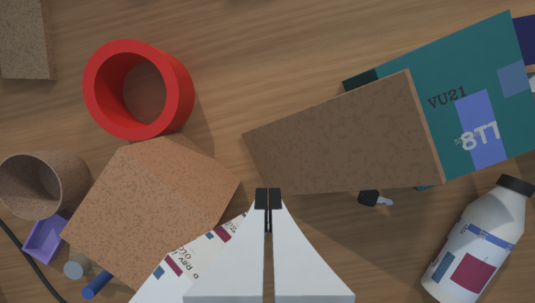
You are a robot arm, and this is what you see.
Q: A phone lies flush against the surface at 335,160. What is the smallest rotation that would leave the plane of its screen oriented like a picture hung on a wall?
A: 49 degrees
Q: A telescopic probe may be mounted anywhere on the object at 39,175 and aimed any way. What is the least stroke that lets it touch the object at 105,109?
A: 72 mm
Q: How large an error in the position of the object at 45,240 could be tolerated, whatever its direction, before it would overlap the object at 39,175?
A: 6 mm
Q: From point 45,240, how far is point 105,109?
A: 223 mm
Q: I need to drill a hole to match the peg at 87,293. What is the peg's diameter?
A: 14 mm
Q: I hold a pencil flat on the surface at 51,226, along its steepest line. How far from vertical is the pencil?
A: 90 degrees
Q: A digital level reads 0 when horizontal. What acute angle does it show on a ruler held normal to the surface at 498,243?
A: 80 degrees
